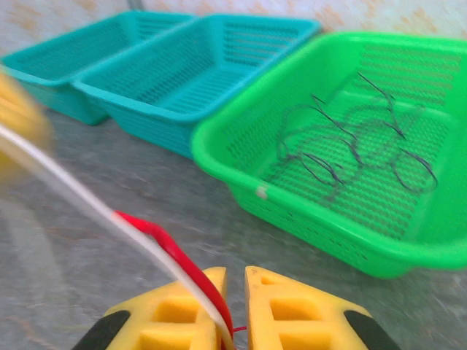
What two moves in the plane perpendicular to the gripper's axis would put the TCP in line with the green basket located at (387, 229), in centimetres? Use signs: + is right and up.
15.4, -10.7
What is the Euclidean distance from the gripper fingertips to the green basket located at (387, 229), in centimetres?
25.2
